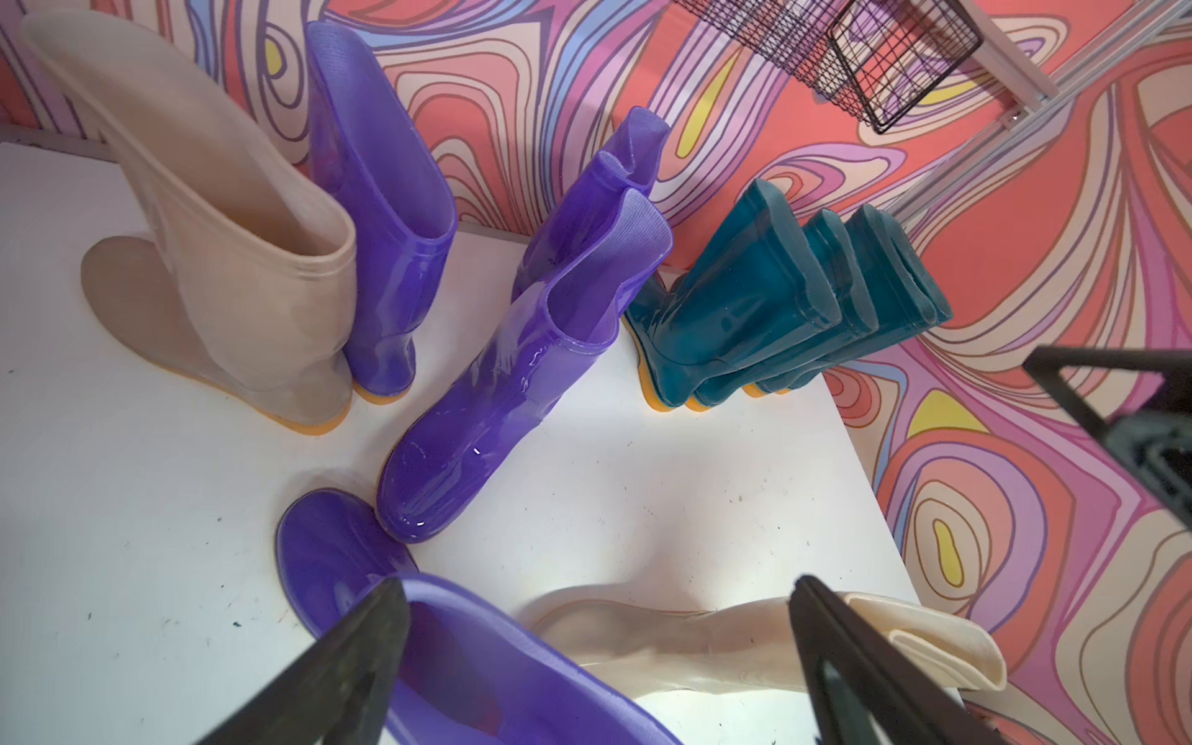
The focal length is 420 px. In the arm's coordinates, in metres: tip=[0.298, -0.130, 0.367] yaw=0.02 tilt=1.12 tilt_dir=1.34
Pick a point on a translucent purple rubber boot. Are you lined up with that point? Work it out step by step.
Translucent purple rubber boot: at (635, 159)
Where the gripper would land, going straight down: (498, 624)
Offset right in the image ≈ 0.079 m
Offset up in the image ≈ 0.339 m
Image right, in the arm's axes = (cos(yaw), sin(yaw)) = (cos(0.02), sin(0.02)) = (1.000, 0.020)
Image up, in the arm's axes = (-sin(yaw), cos(yaw)) = (-0.020, 1.000)
Move = offset right * image right + offset up * image up = 0.079 * (1.000, 0.020) + 0.339 * (-0.020, 1.000) = (0.072, 0.341) m
Goal = tip + move = (0.298, -0.130) + (0.072, 0.341) = (0.370, 0.211) m
Length of the move = sqrt(0.072^2 + 0.341^2) = 0.349 m
Lined up (within 0.02 m)? 0.349 >= 0.02, so no
